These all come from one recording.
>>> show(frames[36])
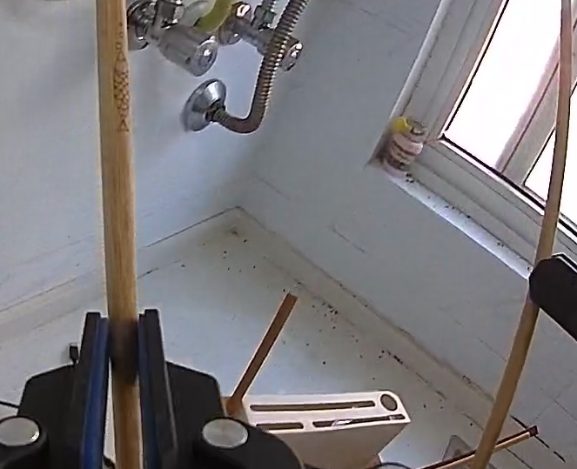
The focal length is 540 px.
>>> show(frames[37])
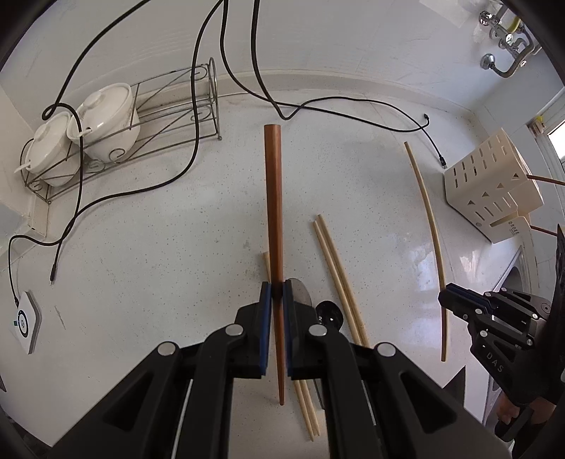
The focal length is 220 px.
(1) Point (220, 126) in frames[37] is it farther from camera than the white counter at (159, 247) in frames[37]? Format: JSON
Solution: {"value": true}
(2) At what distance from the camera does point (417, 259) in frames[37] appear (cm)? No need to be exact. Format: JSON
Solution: {"value_cm": 25}
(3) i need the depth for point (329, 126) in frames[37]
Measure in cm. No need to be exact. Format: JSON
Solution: {"value_cm": 29}
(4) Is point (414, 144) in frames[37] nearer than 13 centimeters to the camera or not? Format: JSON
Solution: {"value": false}
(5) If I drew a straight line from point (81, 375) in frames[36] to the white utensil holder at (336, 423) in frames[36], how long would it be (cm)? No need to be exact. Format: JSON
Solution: {"value_cm": 33}
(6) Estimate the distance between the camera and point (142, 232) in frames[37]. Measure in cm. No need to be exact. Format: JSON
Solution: {"value_cm": 21}
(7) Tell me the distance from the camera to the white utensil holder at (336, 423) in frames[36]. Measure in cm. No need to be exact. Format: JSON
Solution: {"value_cm": 39}
